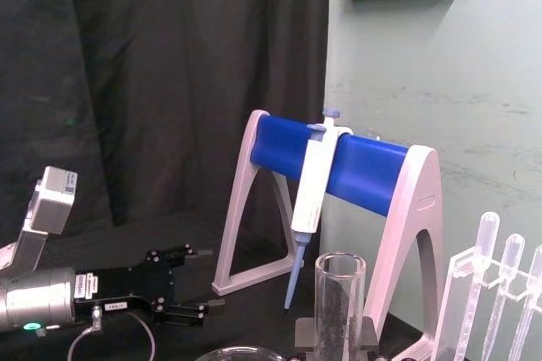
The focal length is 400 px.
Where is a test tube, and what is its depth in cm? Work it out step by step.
Position in the image: (339, 297)
Edge pixels: (314, 331), (360, 332)
Size in pixels = √((360 - 314)² + (332 - 331)²) = 46 px
True size ≈ 1.6 cm
Distance = focal length · true size / size in pixels = 400 · 1.6 / 46 = 13.9 cm
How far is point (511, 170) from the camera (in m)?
0.692
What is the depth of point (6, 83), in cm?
63.6
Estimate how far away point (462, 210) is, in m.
0.782
